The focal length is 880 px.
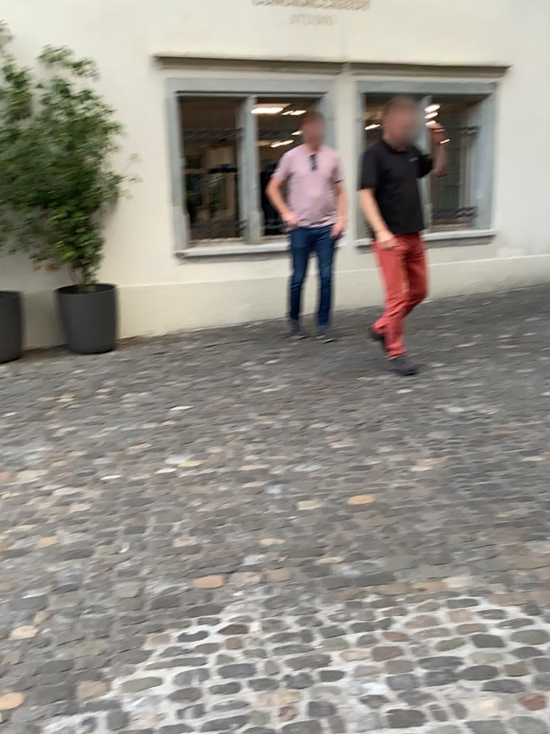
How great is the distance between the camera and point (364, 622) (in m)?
2.90

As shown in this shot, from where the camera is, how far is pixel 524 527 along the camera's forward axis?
3.56 m

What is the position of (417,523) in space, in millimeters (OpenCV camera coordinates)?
(603, 665, 3674)

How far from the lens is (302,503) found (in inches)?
157

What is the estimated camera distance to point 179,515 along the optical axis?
3917 millimetres

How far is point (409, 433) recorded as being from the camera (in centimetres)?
483

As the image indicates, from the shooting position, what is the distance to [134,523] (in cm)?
385

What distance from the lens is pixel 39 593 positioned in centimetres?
324

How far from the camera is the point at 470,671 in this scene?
2.56 metres

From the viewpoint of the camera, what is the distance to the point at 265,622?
116 inches

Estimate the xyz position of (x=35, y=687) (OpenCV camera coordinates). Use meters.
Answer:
(-0.73, 0.98, 2.63)

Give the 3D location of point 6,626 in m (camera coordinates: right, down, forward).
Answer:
(-0.93, 0.91, 3.01)
